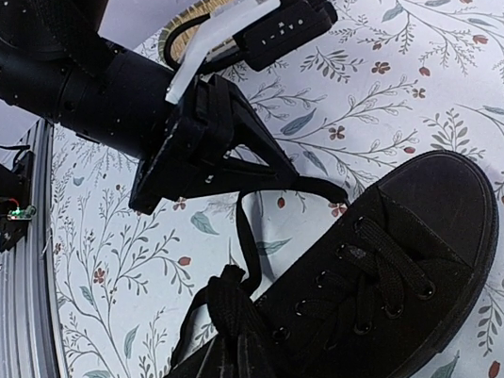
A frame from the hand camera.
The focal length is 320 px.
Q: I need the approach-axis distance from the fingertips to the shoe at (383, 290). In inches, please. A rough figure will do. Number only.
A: 1
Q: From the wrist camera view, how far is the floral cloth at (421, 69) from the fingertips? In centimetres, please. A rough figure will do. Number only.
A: 25
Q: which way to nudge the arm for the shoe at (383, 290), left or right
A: right
